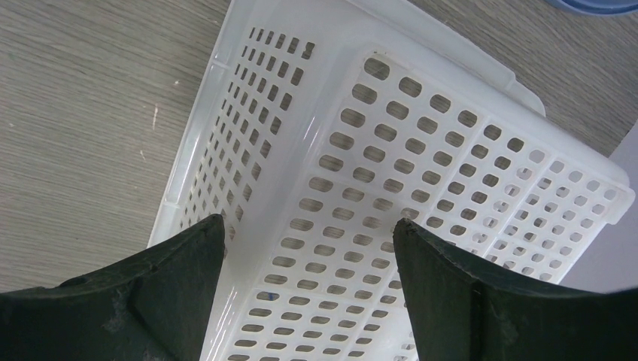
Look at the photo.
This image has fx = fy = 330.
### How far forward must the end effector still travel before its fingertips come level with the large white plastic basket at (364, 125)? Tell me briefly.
0.3 inches.

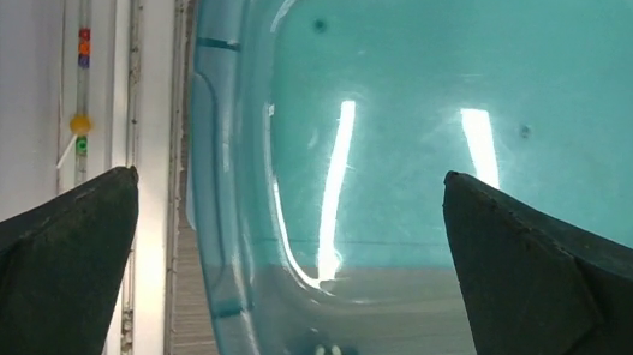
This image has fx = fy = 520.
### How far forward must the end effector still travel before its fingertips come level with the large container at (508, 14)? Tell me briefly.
6.0 inches.

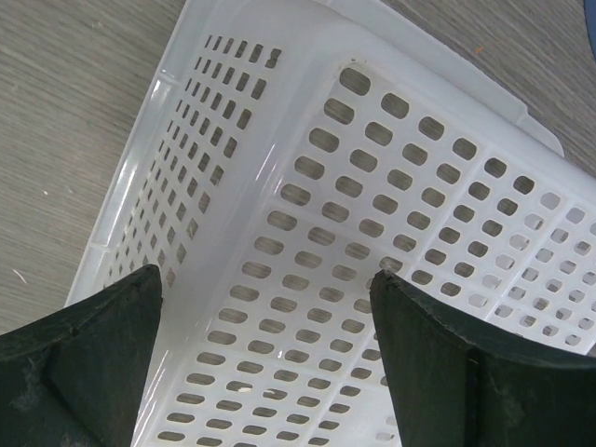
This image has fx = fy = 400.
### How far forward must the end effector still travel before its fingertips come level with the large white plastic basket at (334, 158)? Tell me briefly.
0.4 inches.

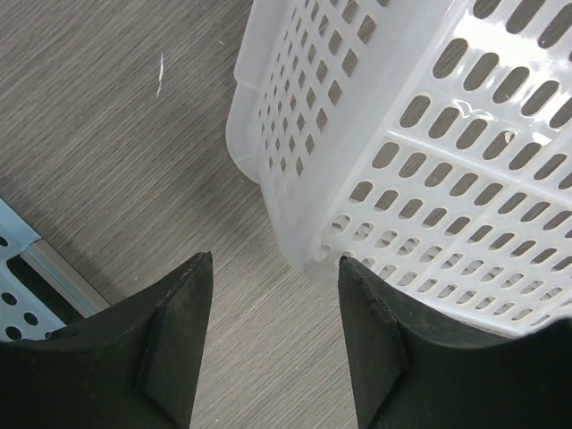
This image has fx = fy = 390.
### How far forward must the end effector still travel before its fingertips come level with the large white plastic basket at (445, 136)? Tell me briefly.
0.4 inches.

